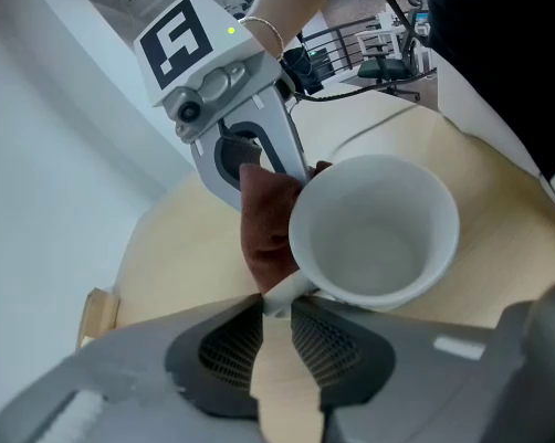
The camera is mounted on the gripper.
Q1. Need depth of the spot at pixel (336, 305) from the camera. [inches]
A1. 3.5 in

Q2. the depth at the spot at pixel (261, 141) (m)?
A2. 0.119 m

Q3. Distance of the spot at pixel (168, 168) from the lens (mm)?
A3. 825 mm

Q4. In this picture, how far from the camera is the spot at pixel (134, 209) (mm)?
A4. 639 mm

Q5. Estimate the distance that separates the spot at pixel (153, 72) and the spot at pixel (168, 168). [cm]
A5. 93.8 cm

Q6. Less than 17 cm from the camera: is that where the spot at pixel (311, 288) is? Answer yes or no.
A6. yes

